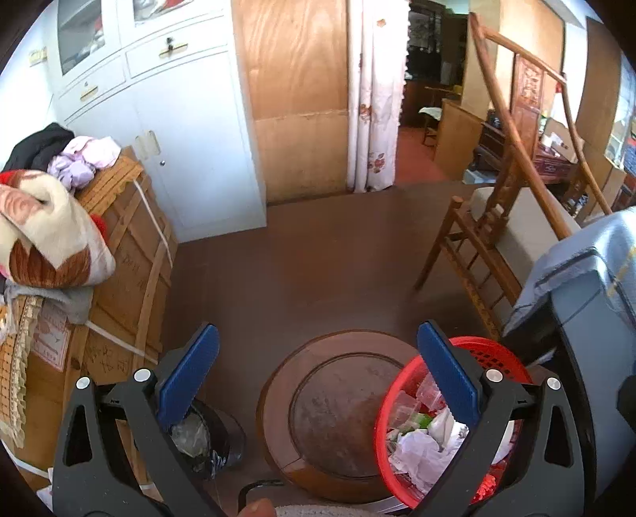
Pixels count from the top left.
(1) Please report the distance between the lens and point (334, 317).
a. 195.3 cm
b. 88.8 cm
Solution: b
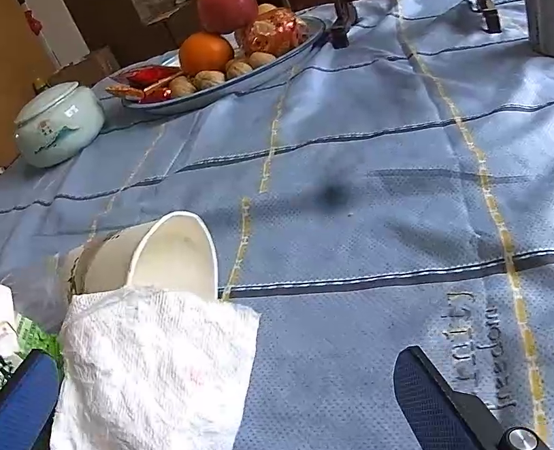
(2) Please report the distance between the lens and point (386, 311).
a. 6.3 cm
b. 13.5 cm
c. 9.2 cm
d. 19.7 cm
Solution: d
